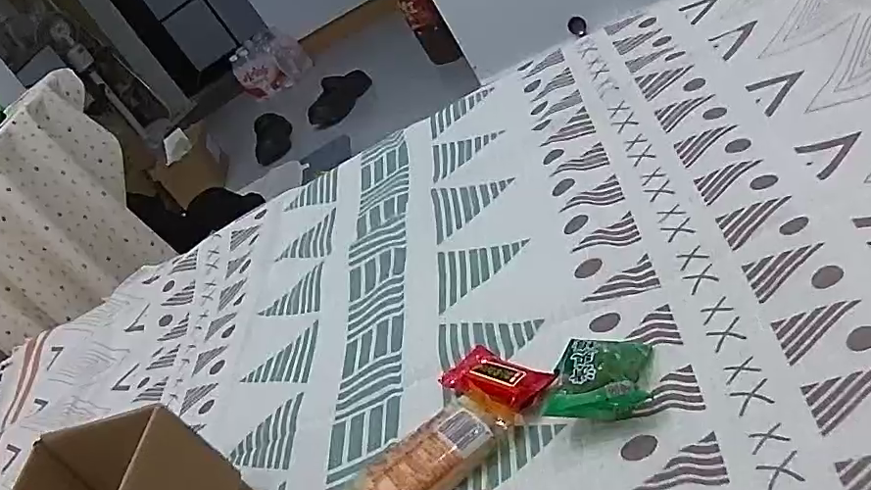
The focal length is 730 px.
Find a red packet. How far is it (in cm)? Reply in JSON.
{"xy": [485, 371], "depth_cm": 41.4}
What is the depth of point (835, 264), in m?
0.345
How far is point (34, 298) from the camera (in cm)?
100.8
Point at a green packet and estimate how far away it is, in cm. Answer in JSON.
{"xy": [599, 371], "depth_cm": 34.5}
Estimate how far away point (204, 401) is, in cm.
58.4
